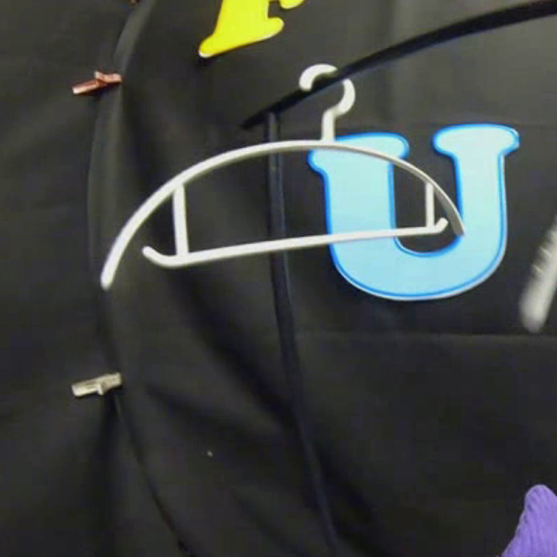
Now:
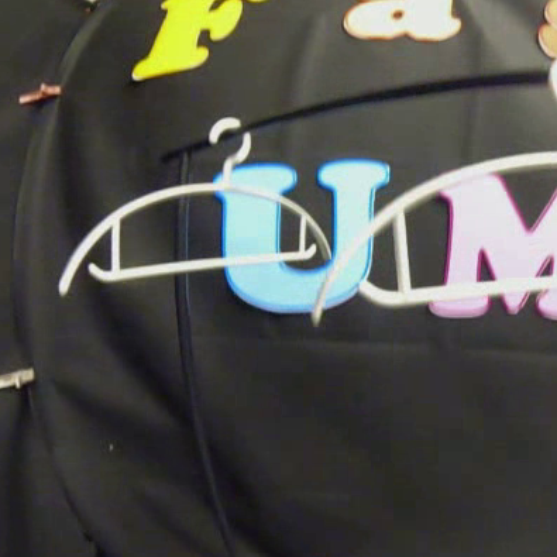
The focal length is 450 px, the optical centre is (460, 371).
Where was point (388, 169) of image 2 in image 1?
[516, 134]
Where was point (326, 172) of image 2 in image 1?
[443, 138]
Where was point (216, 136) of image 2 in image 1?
[308, 82]
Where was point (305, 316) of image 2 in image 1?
[430, 305]
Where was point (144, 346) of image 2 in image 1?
[243, 344]
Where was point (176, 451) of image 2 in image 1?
[283, 457]
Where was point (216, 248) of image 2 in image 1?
[319, 228]
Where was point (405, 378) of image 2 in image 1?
[552, 375]
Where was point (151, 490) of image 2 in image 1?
[254, 497]
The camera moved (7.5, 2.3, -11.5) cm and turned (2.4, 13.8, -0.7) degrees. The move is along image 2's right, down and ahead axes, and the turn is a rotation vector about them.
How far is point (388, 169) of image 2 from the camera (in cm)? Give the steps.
In image 1: (516, 134)
Lens distortion: too large to triangulate
Estimated depth ≈ 76.9 cm
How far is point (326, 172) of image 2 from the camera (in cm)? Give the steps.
In image 1: (443, 138)
Lens distortion: too large to triangulate
Estimated depth ≈ 74.6 cm
